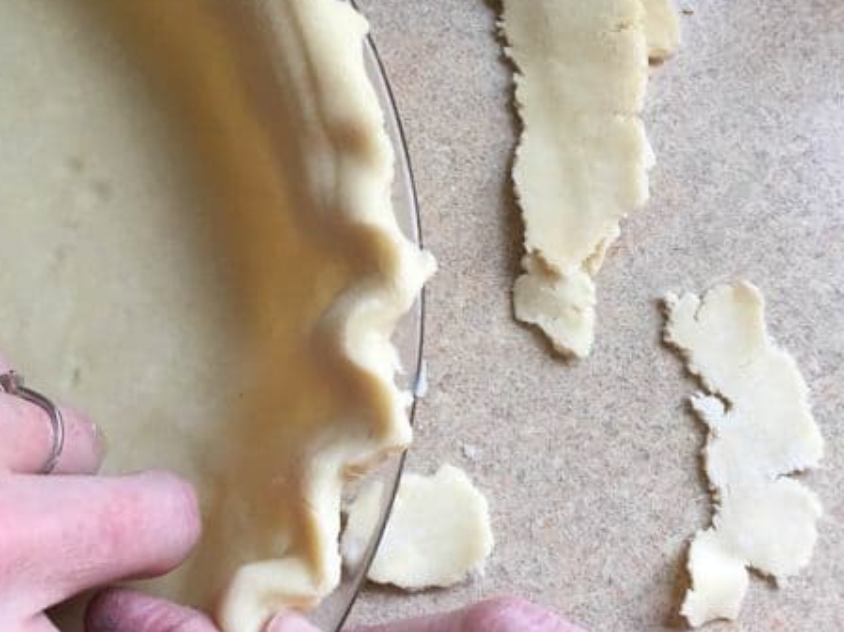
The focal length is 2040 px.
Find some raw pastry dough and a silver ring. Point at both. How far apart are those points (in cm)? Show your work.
Raw pastry dough: at (562, 40), depth ≈ 45.0 cm
Silver ring: at (44, 403), depth ≈ 35.5 cm
Offset across the image ≈ 12.6 cm
Depth offset = 45.0 - 35.5 = 9.5 cm
Total distance = √(offset across the image² + depth offset²) = √(12.6² + 9.5²) = 15.8 cm
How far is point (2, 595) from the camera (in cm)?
32.9
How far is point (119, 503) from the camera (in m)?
0.34
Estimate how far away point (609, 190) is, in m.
0.44
